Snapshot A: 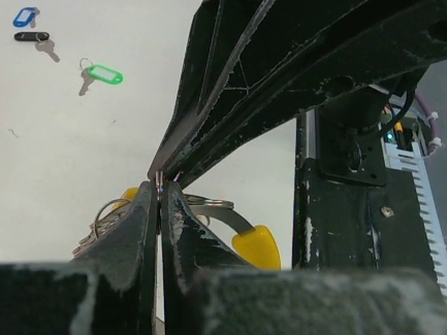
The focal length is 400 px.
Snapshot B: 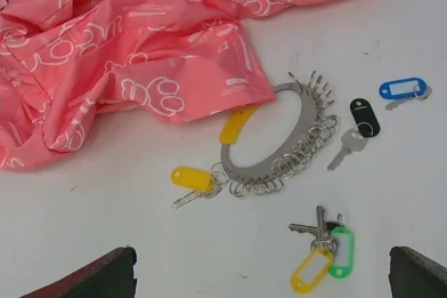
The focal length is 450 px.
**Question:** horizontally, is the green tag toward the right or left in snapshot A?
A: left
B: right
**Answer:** A: left

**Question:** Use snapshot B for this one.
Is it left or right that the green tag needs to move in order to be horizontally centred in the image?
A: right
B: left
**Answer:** B: left

